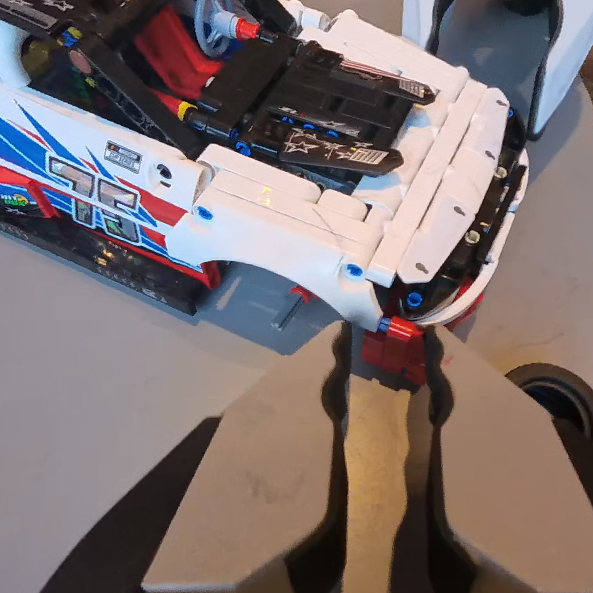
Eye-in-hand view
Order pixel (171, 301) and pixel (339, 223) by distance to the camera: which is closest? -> Pixel (339, 223) is closer to the camera.
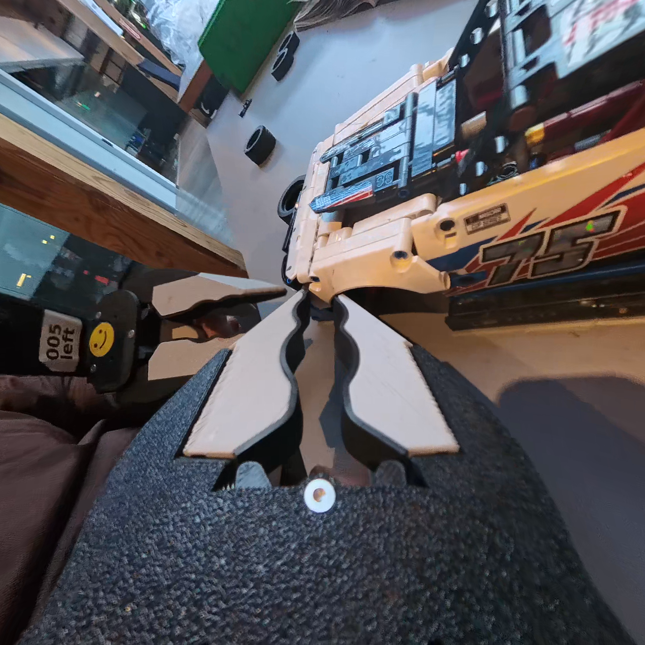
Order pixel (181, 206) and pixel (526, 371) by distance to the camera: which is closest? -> Pixel (526, 371) is closer to the camera.
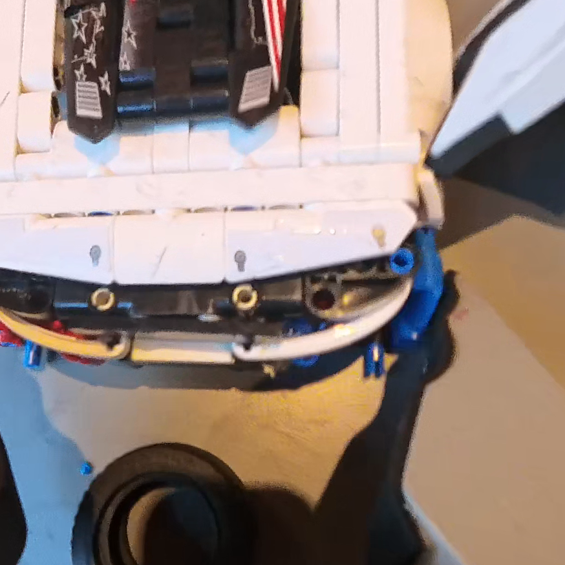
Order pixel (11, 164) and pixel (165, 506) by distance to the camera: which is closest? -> Pixel (11, 164) is closer to the camera.
